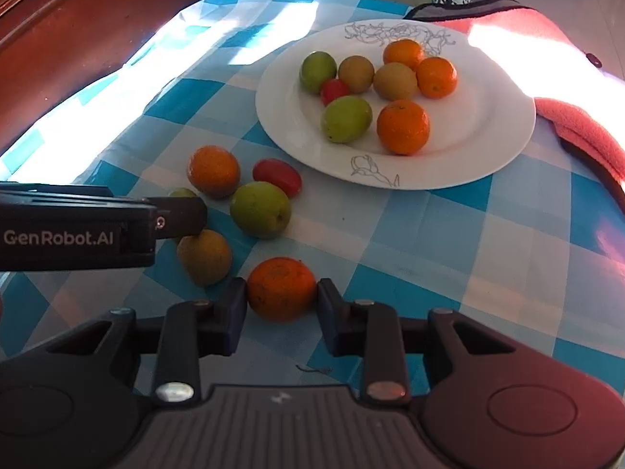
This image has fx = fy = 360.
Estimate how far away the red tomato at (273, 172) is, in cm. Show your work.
Real span ≈ 3.1 cm
Endpoints: (255, 163), (302, 188)
Apparent span = √((302 − 255)² + (188 − 163)²) = 53 px
Depth = focal length × real span ÷ apparent span = 360 × 3.1 ÷ 53 = 21.1 cm
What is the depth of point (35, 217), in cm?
8.5
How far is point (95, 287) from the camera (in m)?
0.20
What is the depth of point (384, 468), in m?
0.04
